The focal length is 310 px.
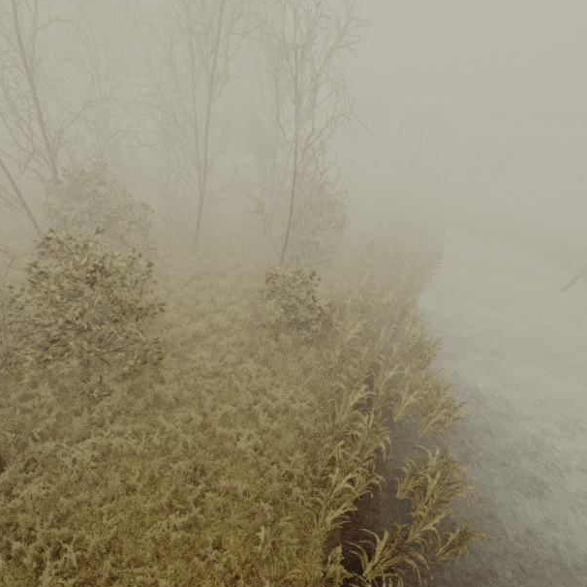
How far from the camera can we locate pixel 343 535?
6.38 metres

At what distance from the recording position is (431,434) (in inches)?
335

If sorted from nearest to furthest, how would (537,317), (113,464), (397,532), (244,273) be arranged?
(397,532) → (113,464) → (244,273) → (537,317)

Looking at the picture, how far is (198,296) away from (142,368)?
3.86m

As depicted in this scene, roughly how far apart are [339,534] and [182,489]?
10.9 ft

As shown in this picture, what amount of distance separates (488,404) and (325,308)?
6.55 metres

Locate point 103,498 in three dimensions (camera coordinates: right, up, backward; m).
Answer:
(-3.67, -3.94, -6.05)

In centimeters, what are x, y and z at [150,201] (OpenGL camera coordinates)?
(-892, 573, -1941)

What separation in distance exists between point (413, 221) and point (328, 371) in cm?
1794

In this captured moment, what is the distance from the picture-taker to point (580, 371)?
13879mm

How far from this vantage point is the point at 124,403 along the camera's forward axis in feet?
24.9

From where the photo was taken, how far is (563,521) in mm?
7676

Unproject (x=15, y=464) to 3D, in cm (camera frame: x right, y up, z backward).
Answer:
(-513, -315, -580)

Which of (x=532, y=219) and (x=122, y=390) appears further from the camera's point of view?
(x=532, y=219)

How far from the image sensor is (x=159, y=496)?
6310 millimetres

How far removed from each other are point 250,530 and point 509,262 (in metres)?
28.2

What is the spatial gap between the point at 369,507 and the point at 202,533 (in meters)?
3.57

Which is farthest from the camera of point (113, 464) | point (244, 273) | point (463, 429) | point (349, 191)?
point (349, 191)

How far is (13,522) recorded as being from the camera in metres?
5.53

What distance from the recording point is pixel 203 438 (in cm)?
741

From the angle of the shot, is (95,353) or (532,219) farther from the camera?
(532,219)

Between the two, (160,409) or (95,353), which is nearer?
(160,409)
